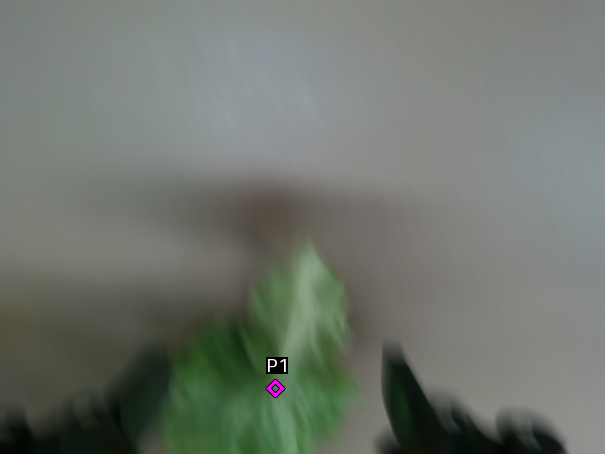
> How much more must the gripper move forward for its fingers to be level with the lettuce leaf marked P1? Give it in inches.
1.8in
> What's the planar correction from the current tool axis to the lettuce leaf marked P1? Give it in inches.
left by 0.2in and down by 1.6in
